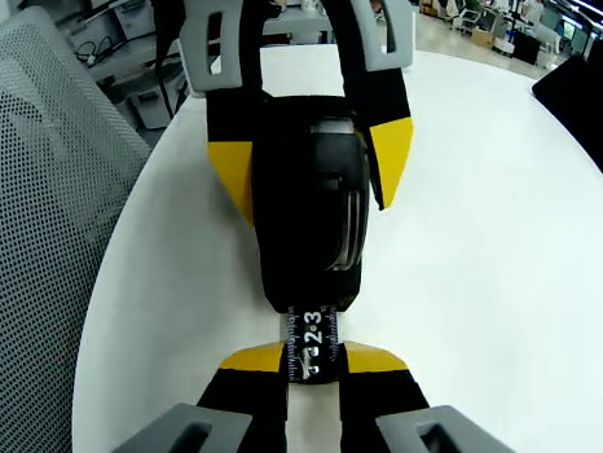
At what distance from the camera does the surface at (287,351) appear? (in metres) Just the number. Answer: 0.112
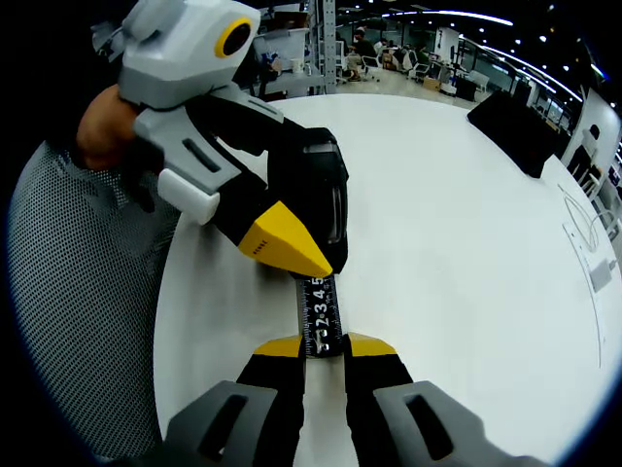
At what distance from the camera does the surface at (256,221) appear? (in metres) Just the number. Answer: 0.087
